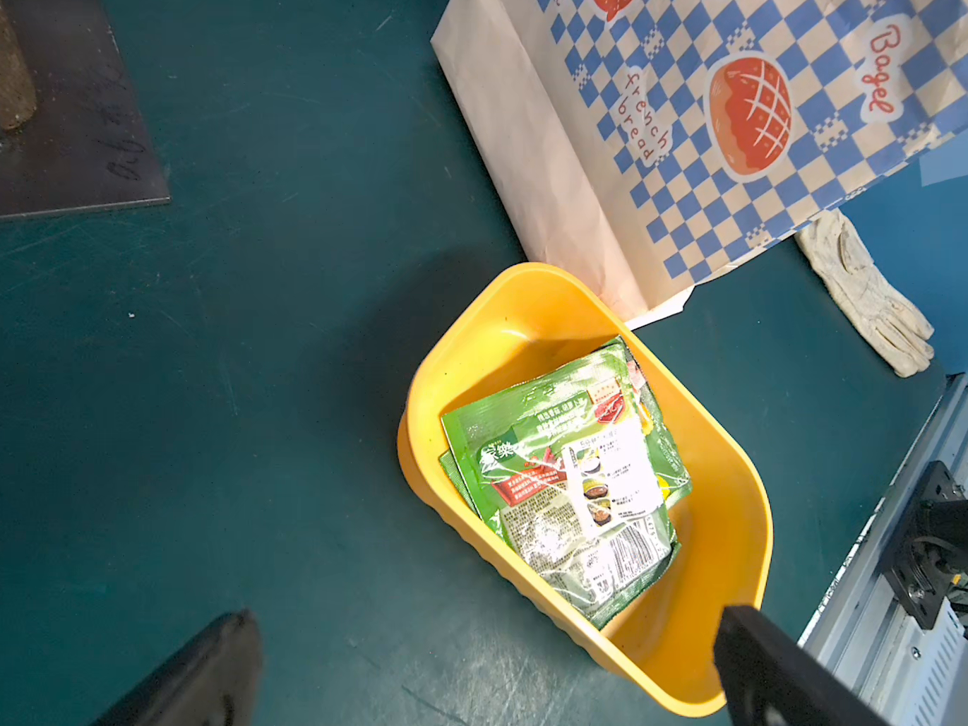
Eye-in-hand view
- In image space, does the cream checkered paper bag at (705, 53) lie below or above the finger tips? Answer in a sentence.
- In the picture, the cream checkered paper bag at (705, 53) is above the finger tips.
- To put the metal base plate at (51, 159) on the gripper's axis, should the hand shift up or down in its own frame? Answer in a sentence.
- Move up.
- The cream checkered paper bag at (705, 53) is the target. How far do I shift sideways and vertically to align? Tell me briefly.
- 110 millimeters to the right and 98 millimeters up.
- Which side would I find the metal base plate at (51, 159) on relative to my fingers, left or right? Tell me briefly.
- Left for the metal base plate at (51, 159).
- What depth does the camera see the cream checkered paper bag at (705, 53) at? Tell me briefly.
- Roughly 247 millimeters from the viewpoint.
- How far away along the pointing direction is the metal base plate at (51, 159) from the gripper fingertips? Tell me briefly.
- 199 millimeters forward.
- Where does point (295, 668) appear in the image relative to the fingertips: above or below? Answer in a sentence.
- Point (295, 668) appears below the fingertips in the image.
